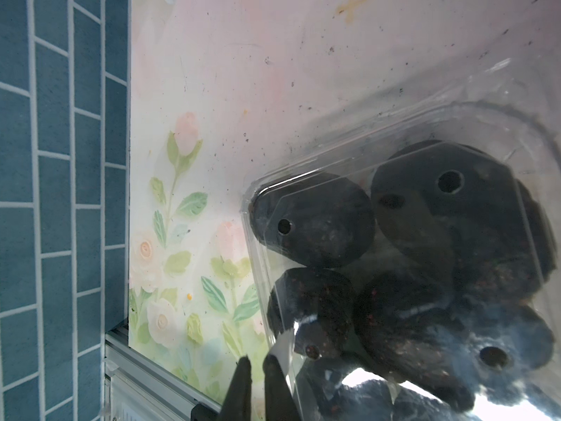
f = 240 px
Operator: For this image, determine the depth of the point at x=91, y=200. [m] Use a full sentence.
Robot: The camera sees the point at x=91, y=200 at a depth of 0.341 meters.
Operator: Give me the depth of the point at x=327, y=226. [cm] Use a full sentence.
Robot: The estimated depth of the point at x=327, y=226 from the camera is 12.8 centimeters.
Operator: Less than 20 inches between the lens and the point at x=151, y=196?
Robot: Yes
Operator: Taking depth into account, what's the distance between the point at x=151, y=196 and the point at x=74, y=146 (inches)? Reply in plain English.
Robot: Straight-line distance, the point at x=151, y=196 to the point at x=74, y=146: 5.8 inches.
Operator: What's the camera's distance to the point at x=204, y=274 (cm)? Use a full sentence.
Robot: The point at x=204, y=274 lies at roughly 26.3 centimeters from the camera.
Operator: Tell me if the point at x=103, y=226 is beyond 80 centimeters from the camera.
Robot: No
